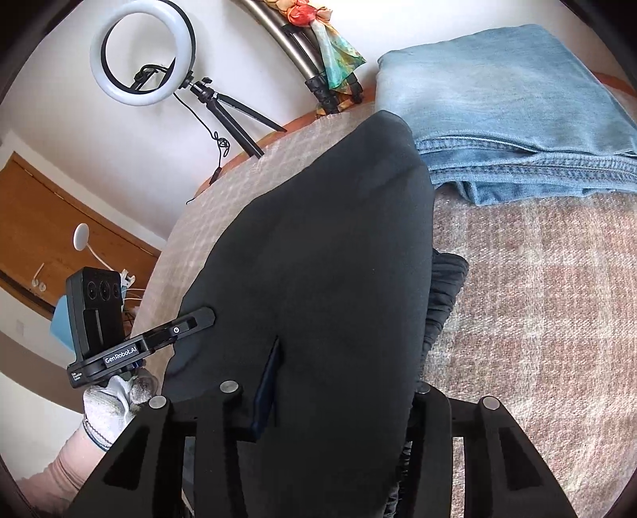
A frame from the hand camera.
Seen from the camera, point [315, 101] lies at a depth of 0.370 meters.
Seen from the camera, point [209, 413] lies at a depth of 0.063 meters.
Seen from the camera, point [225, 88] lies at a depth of 0.363 meters.
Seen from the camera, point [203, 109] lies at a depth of 0.425 meters.
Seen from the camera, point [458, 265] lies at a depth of 0.118 meters.
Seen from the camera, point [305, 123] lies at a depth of 0.372 meters.
